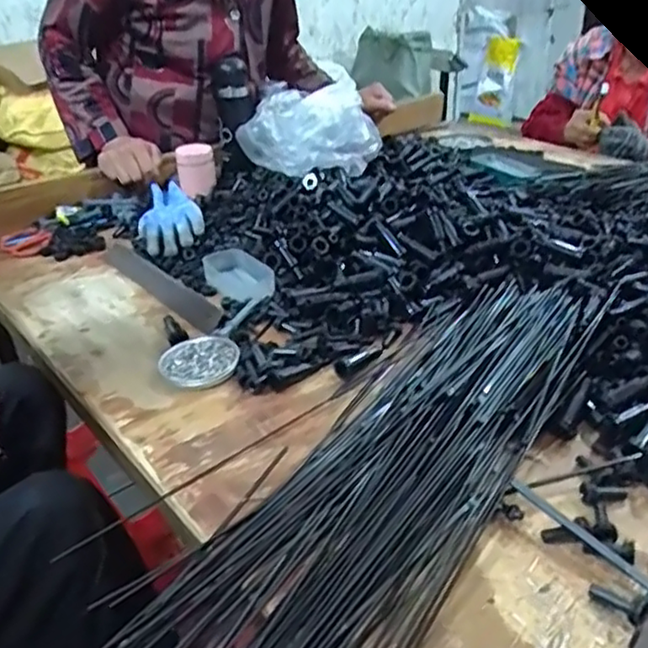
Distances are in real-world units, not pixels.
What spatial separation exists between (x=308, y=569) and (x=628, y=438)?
314 millimetres

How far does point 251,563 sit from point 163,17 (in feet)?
3.168

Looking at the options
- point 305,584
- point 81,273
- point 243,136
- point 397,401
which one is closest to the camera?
point 305,584

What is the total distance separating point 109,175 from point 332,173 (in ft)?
1.243

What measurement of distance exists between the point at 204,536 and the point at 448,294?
0.445m

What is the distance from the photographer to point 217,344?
760 mm

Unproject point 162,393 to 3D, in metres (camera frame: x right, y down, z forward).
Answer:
(-0.175, 0.075, 0.709)

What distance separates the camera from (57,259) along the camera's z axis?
3.336 ft

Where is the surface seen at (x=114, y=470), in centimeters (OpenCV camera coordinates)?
(-49.3, 34.5, 154.5)

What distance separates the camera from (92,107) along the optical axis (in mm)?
1151

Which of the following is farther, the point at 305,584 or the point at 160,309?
the point at 160,309

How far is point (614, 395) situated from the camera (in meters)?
0.625

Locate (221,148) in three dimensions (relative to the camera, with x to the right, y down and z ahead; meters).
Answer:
(-0.191, -0.328, 1.231)

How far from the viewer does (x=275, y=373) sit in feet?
2.340

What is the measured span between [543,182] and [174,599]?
873 millimetres

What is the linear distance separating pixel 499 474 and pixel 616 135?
1.052 metres

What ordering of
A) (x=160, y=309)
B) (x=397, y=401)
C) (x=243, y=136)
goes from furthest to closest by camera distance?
(x=243, y=136) → (x=160, y=309) → (x=397, y=401)

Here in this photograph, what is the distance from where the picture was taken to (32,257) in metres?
1.034

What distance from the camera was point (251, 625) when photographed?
0.459m

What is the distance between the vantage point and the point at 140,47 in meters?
1.172

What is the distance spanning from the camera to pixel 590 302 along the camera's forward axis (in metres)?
0.709

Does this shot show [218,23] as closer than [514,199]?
No

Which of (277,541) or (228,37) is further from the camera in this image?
(228,37)
